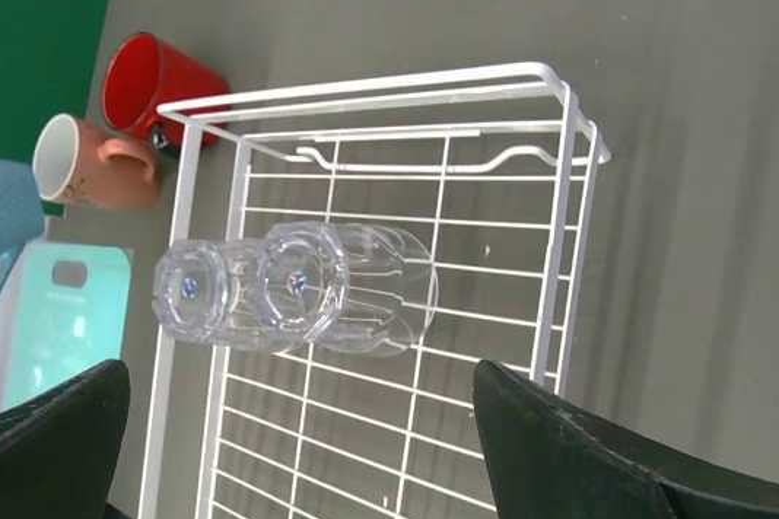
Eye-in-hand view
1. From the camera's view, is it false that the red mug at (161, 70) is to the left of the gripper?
no
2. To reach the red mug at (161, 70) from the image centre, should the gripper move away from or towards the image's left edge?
towards
